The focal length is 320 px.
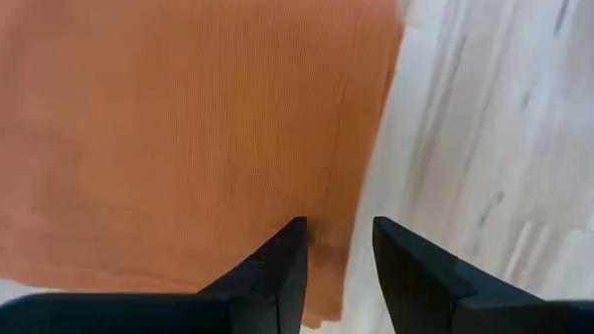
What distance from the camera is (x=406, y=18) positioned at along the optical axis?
8.9 cm

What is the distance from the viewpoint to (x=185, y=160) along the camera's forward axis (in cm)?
10.0

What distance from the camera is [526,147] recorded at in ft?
0.308

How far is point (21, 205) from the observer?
101 millimetres

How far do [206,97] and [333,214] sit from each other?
5.3 centimetres

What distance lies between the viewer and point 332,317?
113 millimetres

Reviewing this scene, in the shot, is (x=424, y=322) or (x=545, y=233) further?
(x=545, y=233)

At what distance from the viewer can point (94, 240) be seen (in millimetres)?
104

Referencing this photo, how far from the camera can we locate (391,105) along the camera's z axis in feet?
0.305

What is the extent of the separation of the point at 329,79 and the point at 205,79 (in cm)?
3.6

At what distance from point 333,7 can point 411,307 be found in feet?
0.265

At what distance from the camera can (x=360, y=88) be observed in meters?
0.095

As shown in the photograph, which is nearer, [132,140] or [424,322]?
[424,322]

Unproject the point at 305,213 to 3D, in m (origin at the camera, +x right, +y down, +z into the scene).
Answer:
(0.003, 0.015, 0.104)

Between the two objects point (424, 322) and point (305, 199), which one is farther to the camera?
point (305, 199)

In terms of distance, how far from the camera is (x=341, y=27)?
91 mm

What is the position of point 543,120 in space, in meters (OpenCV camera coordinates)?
(0.072, -0.013, 0.092)

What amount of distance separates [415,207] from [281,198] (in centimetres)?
4.2

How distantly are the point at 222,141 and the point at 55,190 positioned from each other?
0.055 metres

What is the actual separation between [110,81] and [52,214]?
0.155 feet

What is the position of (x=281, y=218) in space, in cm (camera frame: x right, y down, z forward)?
(-0.5, 1.7, 10.4)
